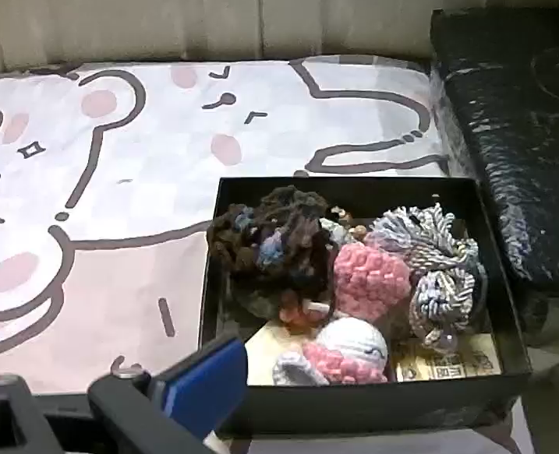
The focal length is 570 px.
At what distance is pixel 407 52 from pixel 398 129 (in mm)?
123

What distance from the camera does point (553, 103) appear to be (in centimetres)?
47.4

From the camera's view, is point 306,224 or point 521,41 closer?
point 306,224

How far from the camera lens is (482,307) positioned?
39.1 centimetres

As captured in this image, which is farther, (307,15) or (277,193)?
(307,15)

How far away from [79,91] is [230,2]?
19.6 centimetres

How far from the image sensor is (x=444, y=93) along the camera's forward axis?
1.688 feet

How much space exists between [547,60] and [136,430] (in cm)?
55.5

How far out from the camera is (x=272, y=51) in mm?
646

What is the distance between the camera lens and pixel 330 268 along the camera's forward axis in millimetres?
368

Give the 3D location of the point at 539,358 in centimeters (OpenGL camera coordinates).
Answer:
(19.8, -10.5, -41.6)

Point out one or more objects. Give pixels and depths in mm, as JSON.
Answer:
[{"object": "white-and-pink ball", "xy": [354, 344], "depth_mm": 342}, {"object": "cartoon bear mat", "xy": [48, 203], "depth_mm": 520}, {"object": "black open box", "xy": [376, 403], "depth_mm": 336}]

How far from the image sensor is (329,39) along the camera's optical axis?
2.055 ft

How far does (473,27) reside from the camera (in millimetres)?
559

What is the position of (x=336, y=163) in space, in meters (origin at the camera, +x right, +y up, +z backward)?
(0.052, 0.058, -0.536)

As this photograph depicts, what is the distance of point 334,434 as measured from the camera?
36.9cm

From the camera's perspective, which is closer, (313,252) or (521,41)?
(313,252)

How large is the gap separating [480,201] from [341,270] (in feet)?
0.454
